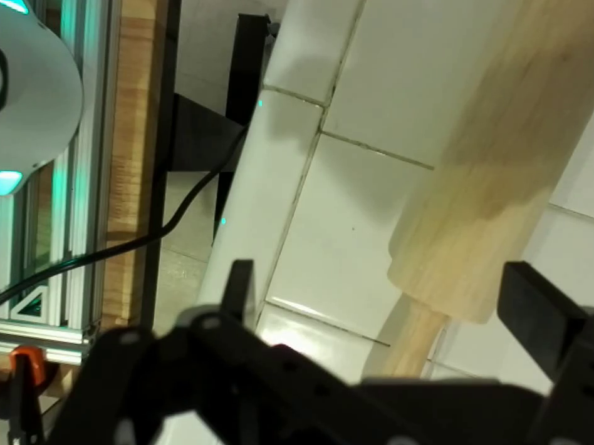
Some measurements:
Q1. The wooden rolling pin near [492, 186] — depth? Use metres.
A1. 0.212 metres

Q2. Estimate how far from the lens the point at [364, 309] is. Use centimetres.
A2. 28.1 centimetres

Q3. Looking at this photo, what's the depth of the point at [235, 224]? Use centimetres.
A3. 28.0 centimetres

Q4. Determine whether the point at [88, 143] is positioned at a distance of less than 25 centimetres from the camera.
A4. no

